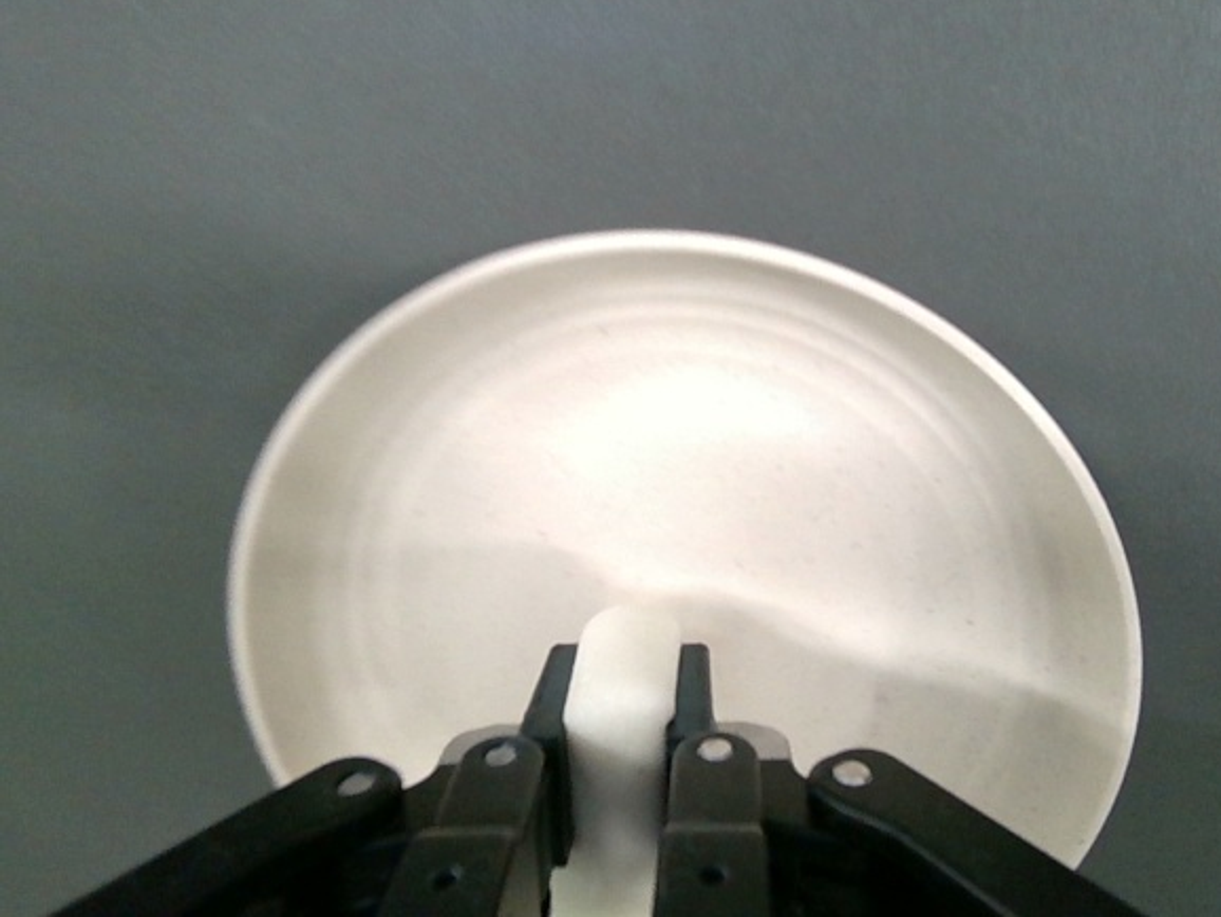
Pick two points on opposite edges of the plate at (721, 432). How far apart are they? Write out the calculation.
Actual size: about 18.8 cm
Edges: (250, 482), (1128, 574)
Size in the image = sqrt((1128 - 250)^2 + (574 - 482)^2) = 883 px
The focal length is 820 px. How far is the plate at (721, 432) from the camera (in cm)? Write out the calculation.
Depth = focal length * actual size / size in the image = 820 * 18.8 / 883 = 17.5 cm
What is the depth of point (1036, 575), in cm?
17.5
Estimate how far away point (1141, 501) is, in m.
0.175
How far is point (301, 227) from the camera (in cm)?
18.0
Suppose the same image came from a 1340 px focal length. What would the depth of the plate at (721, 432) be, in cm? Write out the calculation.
Depth = focal length * actual size / size in the image = 1340 * 18.8 / 883 = 28.5 cm
